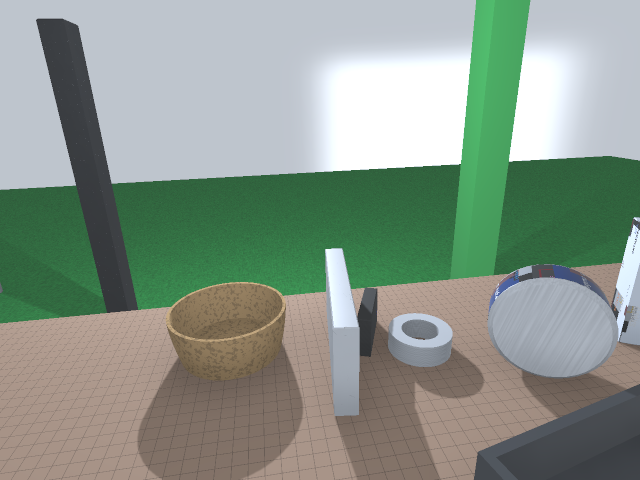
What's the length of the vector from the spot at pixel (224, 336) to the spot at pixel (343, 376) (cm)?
14.6
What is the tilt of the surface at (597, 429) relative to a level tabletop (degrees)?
90
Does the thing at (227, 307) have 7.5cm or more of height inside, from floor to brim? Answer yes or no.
no
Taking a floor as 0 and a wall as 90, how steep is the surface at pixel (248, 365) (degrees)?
78
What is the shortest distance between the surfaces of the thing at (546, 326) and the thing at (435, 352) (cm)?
2.9
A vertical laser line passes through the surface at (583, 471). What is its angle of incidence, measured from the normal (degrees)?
0
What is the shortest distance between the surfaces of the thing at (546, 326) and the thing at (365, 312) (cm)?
9.2
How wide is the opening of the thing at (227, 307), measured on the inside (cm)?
9.6
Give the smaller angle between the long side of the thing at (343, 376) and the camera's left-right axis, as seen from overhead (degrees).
89
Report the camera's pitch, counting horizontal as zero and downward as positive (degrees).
20
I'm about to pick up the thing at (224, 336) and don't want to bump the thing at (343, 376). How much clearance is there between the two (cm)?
3.7
